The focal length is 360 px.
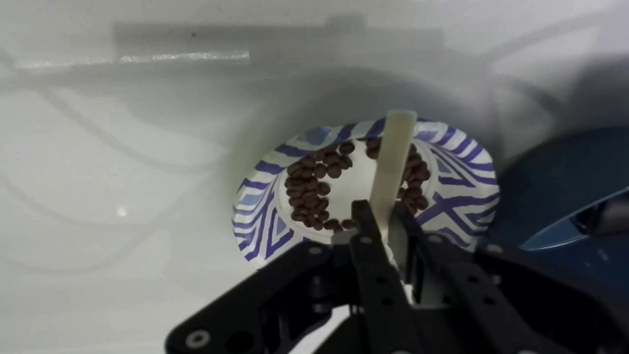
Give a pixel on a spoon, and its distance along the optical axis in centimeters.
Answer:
(393, 158), 15.0 centimeters

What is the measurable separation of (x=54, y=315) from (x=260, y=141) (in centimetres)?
26.0

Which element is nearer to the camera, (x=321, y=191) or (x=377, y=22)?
(x=377, y=22)

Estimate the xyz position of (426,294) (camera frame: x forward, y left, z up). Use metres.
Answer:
(0.120, -0.037, -0.038)

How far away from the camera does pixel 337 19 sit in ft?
0.522

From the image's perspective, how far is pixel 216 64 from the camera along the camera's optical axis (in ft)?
0.553

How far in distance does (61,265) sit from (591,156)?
1.130 feet

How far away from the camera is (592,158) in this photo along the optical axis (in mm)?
184

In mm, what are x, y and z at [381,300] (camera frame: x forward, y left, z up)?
(90, -16, -30)

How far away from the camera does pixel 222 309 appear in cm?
9.3

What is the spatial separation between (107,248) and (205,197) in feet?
0.293

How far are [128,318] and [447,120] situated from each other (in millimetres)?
315

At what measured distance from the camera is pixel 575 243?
28.7 centimetres

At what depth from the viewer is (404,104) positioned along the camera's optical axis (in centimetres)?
19.3

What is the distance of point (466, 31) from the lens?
0.550ft

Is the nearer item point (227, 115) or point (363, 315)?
point (363, 315)

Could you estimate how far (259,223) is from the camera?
0.209 metres

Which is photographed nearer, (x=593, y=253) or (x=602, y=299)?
(x=602, y=299)
